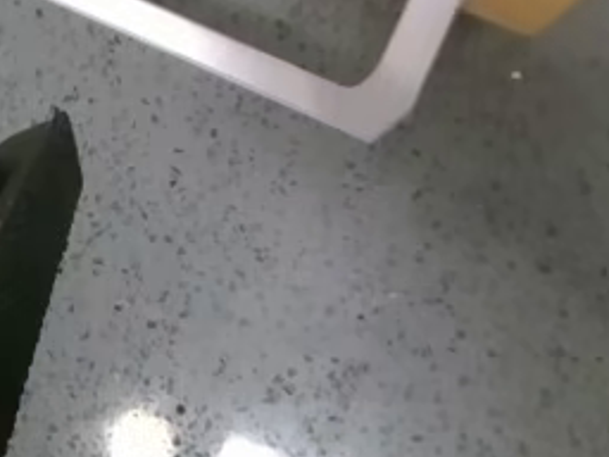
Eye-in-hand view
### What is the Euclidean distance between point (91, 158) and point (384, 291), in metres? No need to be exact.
0.12 metres

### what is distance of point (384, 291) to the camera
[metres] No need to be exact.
0.27 metres

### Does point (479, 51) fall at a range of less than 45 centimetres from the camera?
yes

